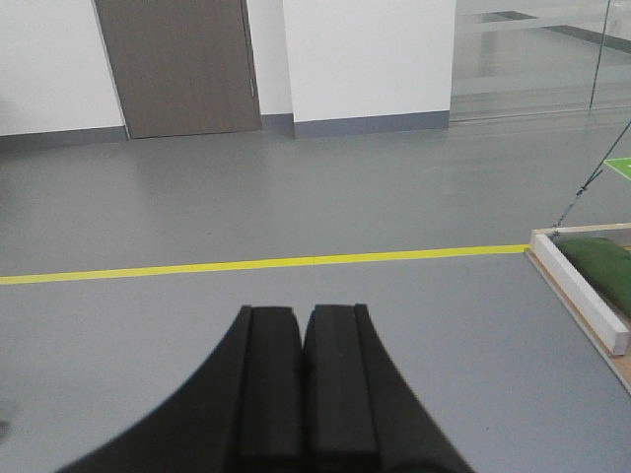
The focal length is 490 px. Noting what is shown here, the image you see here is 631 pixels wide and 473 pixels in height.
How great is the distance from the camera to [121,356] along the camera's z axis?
1388mm

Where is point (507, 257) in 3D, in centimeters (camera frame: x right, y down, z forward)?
(68.8, 14.6, 165.6)

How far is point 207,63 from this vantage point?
9.873 ft

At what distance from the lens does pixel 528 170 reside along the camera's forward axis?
2.26 meters

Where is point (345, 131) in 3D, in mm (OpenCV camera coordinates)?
(250, -503, 2932)

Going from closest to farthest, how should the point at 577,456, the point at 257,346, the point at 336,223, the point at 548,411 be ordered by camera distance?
1. the point at 257,346
2. the point at 577,456
3. the point at 548,411
4. the point at 336,223

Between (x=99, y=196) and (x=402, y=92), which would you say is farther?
(x=402, y=92)

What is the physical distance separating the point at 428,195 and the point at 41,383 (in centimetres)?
158.3

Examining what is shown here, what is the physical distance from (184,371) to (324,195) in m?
1.12

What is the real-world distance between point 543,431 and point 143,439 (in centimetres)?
120.4

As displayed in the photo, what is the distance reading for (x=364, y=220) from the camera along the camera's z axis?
1.98m

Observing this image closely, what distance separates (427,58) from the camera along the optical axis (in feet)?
8.96

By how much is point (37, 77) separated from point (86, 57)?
0.35 m

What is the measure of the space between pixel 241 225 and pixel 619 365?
137.3 centimetres

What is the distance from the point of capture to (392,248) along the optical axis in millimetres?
1771

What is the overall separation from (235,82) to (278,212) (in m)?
1.28

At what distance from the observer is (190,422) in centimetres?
8.8

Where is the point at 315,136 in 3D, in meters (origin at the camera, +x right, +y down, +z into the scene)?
(0.072, -0.477, 2.955)

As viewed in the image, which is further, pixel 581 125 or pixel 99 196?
pixel 581 125

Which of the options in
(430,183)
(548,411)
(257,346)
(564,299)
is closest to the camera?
(257,346)

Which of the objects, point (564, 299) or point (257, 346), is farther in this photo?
point (564, 299)

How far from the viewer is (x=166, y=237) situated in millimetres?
1995

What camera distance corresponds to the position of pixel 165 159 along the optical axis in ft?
9.36
